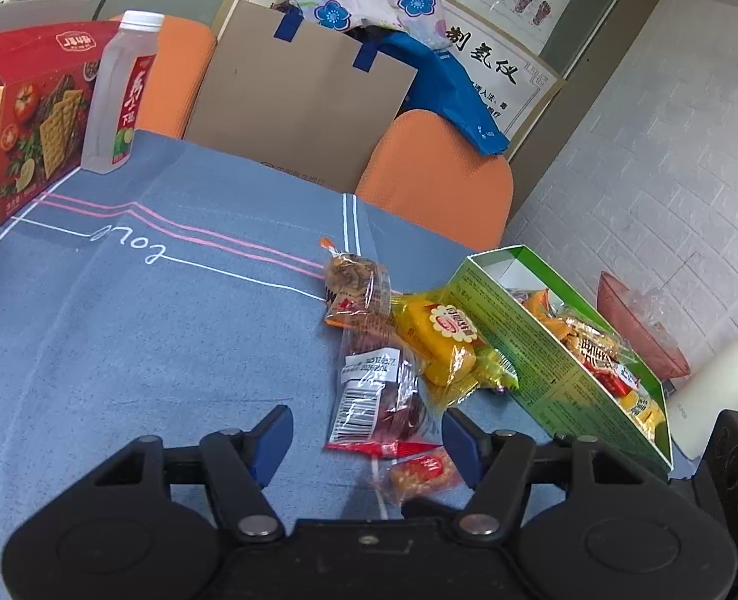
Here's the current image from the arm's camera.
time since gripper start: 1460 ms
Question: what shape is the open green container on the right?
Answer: It's a rectangular box.

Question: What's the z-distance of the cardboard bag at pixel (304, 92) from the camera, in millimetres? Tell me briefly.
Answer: Approximately 665 millimeters.

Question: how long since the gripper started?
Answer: It's been 1460 ms since the gripper started.

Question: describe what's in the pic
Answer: A black gripper is over a blue-covered table with wrapped snacks, an open box and a bottle on it, and orange chairs behind.

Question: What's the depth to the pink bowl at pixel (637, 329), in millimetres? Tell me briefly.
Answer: 464 millimeters, roughly.

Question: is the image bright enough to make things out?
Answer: Yes, the scene is lit well enough to see the objects clearly.

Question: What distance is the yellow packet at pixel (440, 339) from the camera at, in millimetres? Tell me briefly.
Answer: About 257 millimeters.

